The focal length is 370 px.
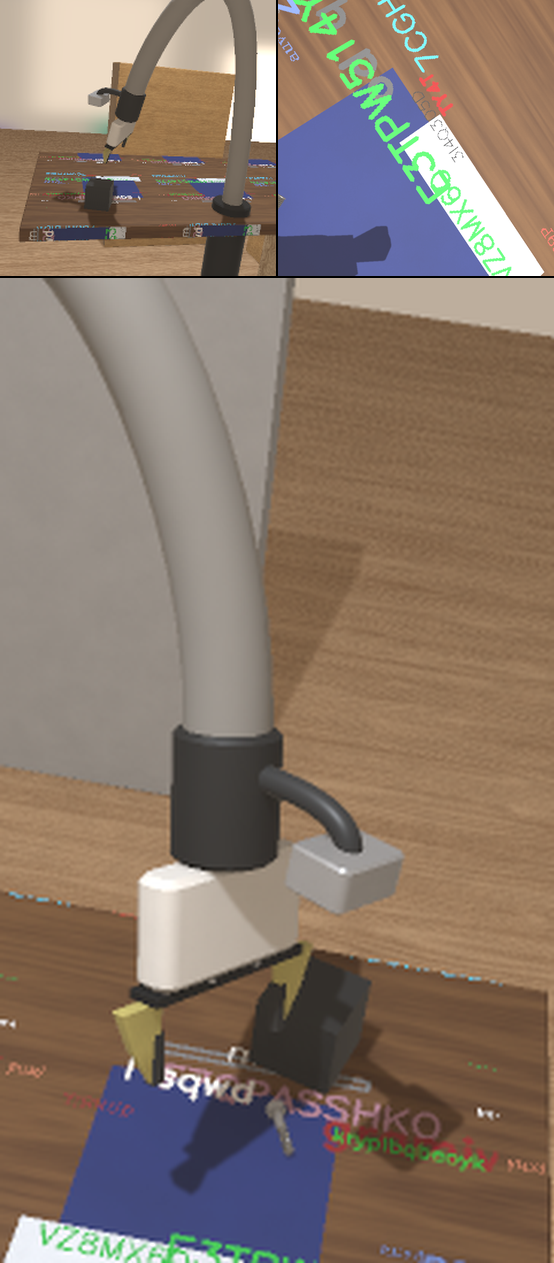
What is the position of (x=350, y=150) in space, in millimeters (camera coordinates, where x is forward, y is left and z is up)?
(214, 38, -7)

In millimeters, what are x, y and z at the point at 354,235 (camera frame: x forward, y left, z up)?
(210, 36, -56)

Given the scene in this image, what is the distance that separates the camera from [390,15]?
0.230 m

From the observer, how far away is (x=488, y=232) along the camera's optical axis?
0.236m

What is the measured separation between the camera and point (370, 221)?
21.4cm

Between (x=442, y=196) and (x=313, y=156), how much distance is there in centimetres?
8.2

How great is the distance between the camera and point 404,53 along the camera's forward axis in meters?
0.231

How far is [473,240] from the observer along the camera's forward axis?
0.761ft

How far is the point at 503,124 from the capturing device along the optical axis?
0.247 m

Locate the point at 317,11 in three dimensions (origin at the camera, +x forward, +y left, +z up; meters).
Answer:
(0.216, 0.059, 0.075)

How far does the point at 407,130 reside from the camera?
0.226 meters

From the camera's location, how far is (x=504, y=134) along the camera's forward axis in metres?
0.246

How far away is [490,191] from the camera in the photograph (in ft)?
0.784
